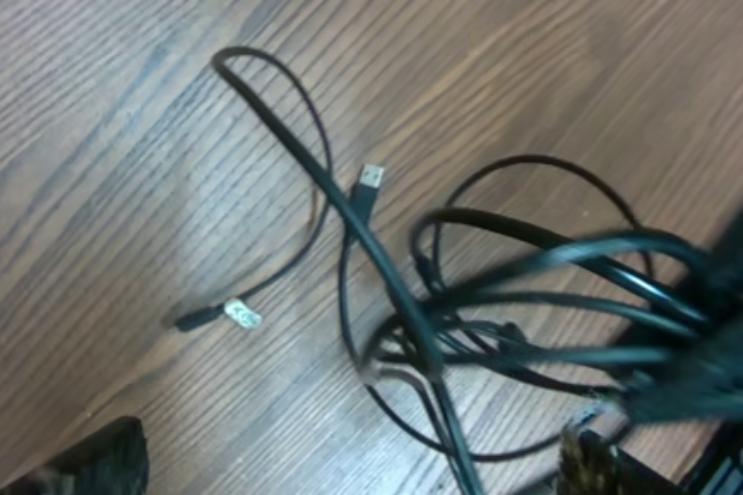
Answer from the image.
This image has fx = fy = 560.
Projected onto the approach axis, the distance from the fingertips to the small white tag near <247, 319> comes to 7.8 inches.
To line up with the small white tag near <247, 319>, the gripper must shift left.
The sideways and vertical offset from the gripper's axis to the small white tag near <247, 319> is 2.5 inches left and 4.0 inches down.
